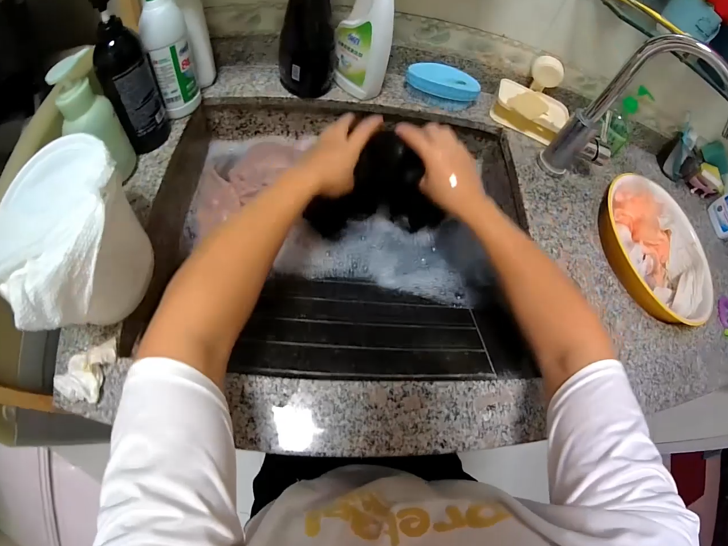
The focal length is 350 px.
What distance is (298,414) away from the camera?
0.319 m

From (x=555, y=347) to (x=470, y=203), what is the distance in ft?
0.600

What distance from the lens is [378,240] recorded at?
0.523 meters

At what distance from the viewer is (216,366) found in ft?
0.774

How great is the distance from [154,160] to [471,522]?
0.550m

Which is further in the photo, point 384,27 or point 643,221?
point 643,221

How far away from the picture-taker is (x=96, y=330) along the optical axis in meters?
0.313

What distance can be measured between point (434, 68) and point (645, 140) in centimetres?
53.5

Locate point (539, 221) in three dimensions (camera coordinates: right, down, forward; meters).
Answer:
(0.243, -0.073, 0.445)

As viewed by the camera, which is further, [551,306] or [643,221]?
[643,221]

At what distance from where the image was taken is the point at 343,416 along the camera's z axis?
1.061 feet

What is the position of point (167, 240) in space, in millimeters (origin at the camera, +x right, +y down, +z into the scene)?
(-286, -47, 451)

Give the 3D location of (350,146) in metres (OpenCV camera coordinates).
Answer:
(-0.018, -0.152, 0.404)

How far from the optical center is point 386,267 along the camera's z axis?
20.01 inches

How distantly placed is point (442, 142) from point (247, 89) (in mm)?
313

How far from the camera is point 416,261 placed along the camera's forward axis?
0.511 metres

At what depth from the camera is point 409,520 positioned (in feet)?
0.757

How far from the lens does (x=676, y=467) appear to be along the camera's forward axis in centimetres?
100.0

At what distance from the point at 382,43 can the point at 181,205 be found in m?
0.376

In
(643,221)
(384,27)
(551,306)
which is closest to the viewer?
(551,306)

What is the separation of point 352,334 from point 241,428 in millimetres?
175

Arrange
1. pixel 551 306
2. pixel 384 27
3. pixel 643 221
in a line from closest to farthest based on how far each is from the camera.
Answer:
pixel 551 306 < pixel 384 27 < pixel 643 221
